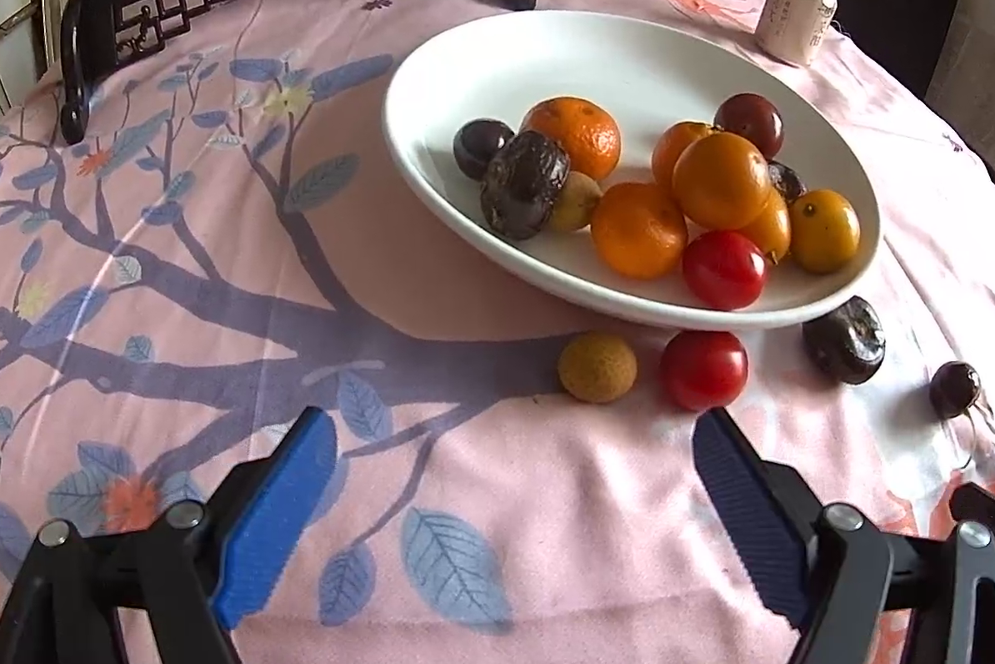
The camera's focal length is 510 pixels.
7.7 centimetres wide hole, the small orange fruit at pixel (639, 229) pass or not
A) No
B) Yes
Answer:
B
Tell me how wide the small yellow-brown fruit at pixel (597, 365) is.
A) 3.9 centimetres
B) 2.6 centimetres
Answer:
B
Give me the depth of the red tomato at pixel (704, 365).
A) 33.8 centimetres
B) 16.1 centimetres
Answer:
B
